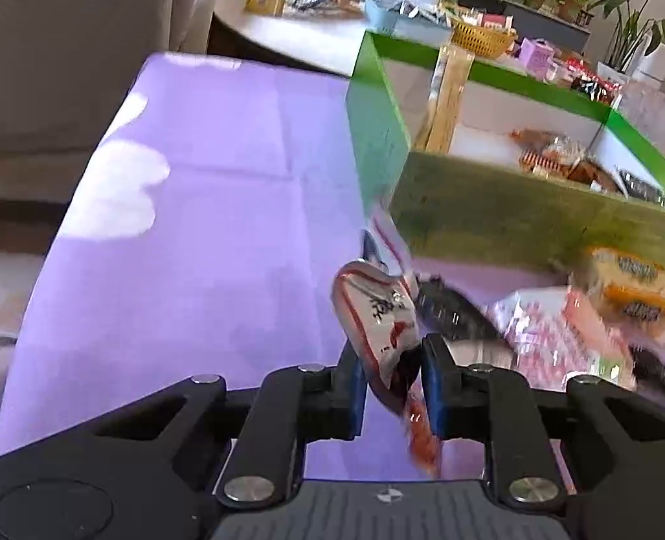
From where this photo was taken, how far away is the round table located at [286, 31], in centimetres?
84 centimeters
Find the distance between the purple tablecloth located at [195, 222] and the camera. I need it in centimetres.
25 centimeters
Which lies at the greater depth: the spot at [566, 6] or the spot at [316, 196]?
the spot at [566, 6]
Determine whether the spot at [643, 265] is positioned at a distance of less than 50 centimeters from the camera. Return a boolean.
true
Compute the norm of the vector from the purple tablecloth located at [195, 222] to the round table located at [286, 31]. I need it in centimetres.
72 centimeters
